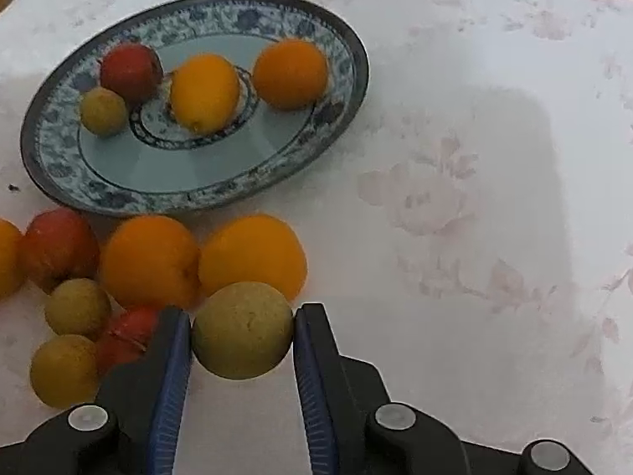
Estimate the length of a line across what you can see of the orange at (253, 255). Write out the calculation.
Actual size ≈ 3.4 cm
Edge pixels: (201, 253), (305, 258)
Size in pixels = √((305 - 201)² + (258 - 253)²) = 104 px
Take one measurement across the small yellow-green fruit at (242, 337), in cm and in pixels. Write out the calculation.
Actual size ≈ 2.3 cm
Edge pixels: (242, 282), (242, 379)
Size in pixels = 379 - 282 = 97 px
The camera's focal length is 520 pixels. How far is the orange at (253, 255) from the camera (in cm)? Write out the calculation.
Depth = focal length · actual size / size in pixels = 520 · 3.4 / 104 = 17.0 cm
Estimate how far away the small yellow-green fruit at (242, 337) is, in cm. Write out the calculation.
Depth = focal length · actual size / size in pixels = 520 · 2.3 / 97 = 12.3 cm
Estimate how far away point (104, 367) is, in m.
0.148
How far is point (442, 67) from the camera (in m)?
0.249
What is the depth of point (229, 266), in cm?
16.4
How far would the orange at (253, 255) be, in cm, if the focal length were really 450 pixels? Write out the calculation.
Depth = focal length · actual size / size in pixels = 450 · 3.4 / 104 = 14.7 cm
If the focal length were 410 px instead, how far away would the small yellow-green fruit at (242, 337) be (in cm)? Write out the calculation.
Depth = focal length · actual size / size in pixels = 410 · 2.3 / 97 = 9.7 cm
